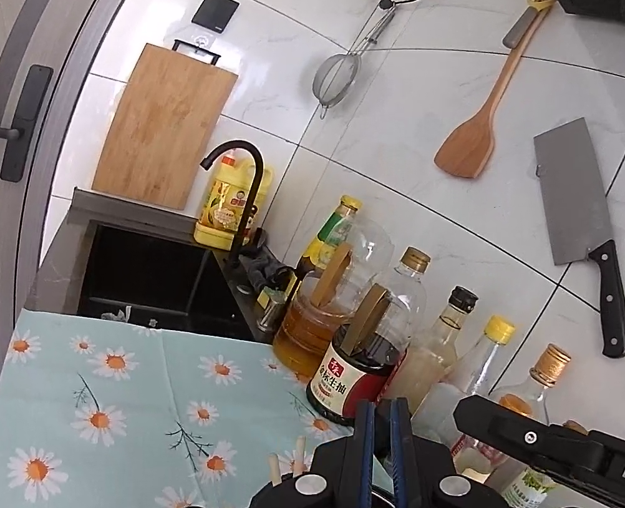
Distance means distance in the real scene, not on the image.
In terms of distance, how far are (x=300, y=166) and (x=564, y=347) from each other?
2.565 ft

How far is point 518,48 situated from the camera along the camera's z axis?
486 mm

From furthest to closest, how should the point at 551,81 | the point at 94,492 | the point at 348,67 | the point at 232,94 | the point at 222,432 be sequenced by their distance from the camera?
the point at 232,94, the point at 348,67, the point at 551,81, the point at 222,432, the point at 94,492

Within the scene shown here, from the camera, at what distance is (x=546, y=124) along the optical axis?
43.5 cm

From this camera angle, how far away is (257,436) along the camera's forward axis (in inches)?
16.57

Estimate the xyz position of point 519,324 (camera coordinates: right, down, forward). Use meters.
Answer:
(0.247, 0.081, 0.409)

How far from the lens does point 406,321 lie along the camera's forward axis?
18.66 inches

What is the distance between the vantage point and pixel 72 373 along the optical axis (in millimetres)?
378

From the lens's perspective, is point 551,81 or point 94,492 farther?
point 551,81

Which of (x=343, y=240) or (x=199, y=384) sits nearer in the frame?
(x=199, y=384)

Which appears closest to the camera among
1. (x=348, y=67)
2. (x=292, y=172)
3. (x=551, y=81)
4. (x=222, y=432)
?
(x=222, y=432)

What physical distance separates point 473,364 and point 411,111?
491 mm

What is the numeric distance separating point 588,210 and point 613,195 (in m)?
0.040

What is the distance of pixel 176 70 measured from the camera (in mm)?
805

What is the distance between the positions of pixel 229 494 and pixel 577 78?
0.665 meters

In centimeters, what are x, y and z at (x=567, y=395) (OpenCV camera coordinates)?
(27.5, 14.9, 33.1)

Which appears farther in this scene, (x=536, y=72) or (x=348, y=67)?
(x=348, y=67)

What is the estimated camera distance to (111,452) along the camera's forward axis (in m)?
0.308

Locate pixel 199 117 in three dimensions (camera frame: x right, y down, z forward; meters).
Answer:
(-0.285, -0.338, 0.879)

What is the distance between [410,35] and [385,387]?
74.1 centimetres

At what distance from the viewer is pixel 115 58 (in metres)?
0.745

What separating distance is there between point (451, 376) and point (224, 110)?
0.815 m

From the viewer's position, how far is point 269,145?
101.1 cm
